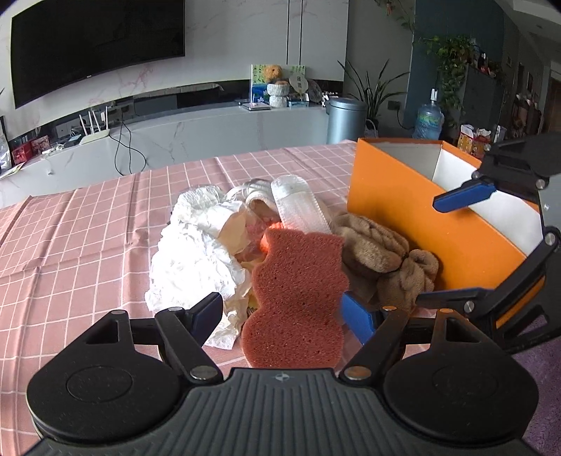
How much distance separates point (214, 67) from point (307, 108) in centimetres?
69.1

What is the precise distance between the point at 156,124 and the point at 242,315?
1.472 metres

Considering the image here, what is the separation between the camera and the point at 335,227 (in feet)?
0.867

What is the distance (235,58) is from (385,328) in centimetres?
184.7

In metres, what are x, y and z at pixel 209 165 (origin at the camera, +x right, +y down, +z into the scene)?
(-0.159, -0.149, 0.542)

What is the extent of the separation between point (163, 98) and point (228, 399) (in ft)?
6.004

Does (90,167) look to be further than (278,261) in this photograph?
Yes

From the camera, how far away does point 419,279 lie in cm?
22.5

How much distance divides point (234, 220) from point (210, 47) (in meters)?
1.652

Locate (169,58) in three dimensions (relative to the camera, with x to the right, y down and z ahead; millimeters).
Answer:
(-679, -1056, 1201)

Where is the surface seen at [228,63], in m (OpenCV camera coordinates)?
(-0.360, -1.132, 1.444)

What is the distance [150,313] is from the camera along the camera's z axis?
0.804ft

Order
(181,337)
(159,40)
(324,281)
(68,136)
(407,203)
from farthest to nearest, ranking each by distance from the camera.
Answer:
(68,136)
(159,40)
(407,203)
(324,281)
(181,337)

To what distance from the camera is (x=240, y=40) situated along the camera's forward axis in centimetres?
136.8

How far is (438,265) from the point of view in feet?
0.782

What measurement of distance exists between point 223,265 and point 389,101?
249.5cm

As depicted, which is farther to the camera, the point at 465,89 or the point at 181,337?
the point at 465,89

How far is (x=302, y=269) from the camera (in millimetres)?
204

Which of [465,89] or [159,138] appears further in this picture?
[465,89]

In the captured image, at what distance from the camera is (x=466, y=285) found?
0.214 m

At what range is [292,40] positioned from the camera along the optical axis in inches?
58.41

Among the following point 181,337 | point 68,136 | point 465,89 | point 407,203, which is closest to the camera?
point 181,337

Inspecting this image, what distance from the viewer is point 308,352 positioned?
0.600 ft
